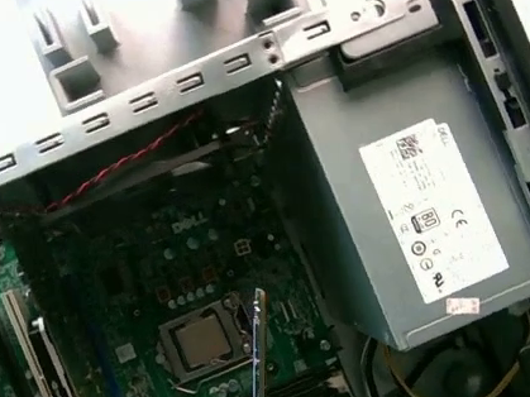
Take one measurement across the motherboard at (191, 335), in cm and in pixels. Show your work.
Actual size ≈ 24.4 cm
Opposite edges: (0, 395), (314, 298)
Size in pixels = √((314 − 0)² + (395 − 298)²) = 329 px
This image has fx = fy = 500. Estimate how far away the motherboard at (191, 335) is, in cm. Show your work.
Depth = focal length × actual size ÷ size in pixels = 500 × 24.4 ÷ 329 = 37.1 cm
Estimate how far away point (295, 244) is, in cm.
37.5
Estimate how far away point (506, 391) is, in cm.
37.2
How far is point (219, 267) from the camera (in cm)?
37.0
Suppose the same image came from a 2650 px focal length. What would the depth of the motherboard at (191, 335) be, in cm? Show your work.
Depth = focal length × actual size ÷ size in pixels = 2650 × 24.4 ÷ 329 = 196.5 cm
